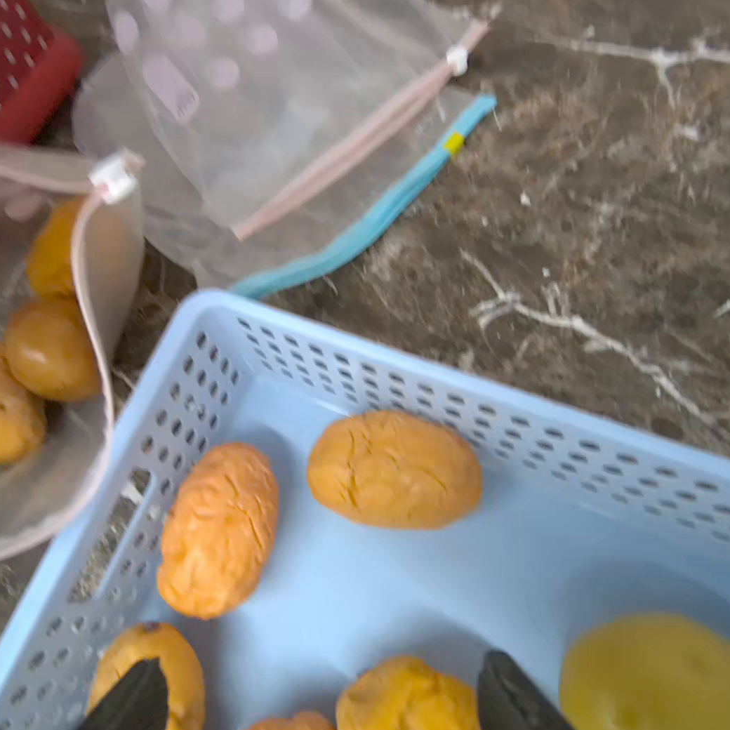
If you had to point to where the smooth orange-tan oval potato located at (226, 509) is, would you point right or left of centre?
left
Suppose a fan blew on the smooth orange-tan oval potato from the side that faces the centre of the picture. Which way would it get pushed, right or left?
left
